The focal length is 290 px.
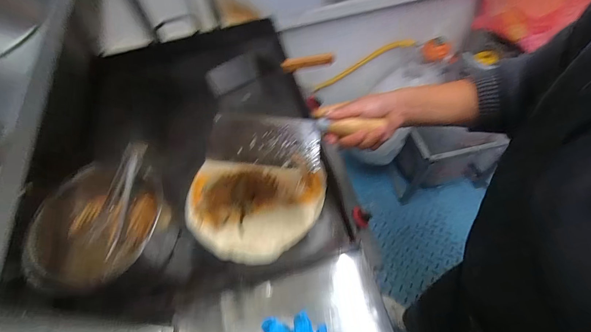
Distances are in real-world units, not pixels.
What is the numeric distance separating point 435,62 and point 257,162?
3.194 feet

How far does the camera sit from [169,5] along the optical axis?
99.6 cm

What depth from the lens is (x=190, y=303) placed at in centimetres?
46.4

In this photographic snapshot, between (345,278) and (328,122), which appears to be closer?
(328,122)

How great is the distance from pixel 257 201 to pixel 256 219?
0.033 m

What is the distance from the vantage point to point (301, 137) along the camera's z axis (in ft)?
1.356

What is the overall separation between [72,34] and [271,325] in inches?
34.69

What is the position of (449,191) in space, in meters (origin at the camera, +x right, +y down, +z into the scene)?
(0.798, 0.134, 1.511)

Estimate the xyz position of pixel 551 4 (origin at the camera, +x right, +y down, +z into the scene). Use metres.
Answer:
(0.746, -0.471, 0.849)

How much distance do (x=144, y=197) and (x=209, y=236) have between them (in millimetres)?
130

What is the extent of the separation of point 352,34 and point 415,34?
274 millimetres

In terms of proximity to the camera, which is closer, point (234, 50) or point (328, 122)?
point (328, 122)

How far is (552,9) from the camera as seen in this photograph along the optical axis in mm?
852

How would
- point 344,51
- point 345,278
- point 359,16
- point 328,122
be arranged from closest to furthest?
point 328,122 < point 345,278 < point 359,16 < point 344,51

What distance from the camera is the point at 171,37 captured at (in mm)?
841

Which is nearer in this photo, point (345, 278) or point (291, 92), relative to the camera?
point (345, 278)

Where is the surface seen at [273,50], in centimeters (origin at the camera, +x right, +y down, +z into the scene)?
(-7.1, -36.2, 91.3)

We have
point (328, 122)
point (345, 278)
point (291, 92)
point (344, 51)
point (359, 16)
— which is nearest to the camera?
point (328, 122)

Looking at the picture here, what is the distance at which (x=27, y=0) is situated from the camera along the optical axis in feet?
1.177

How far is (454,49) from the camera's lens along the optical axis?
3.496 feet

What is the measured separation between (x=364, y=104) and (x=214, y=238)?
1.103 ft

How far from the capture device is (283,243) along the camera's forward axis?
19.63 inches

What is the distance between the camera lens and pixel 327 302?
458 millimetres
